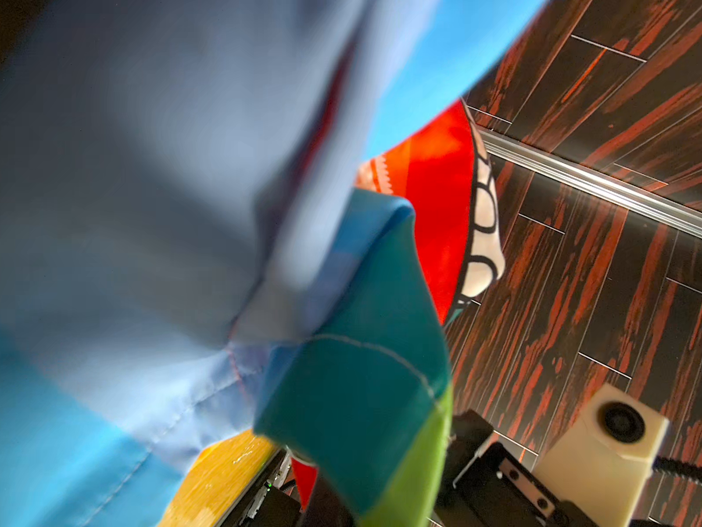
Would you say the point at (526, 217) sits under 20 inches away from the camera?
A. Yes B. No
B. No
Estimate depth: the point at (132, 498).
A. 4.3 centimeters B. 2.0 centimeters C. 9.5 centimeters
C. 9.5 centimeters
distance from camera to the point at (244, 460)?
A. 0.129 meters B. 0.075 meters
B. 0.075 meters
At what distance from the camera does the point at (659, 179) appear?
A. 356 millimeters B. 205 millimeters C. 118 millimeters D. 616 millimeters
D. 616 millimeters
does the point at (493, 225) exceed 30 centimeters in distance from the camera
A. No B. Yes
A. No
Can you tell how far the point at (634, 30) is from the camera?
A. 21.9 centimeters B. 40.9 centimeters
B. 40.9 centimeters
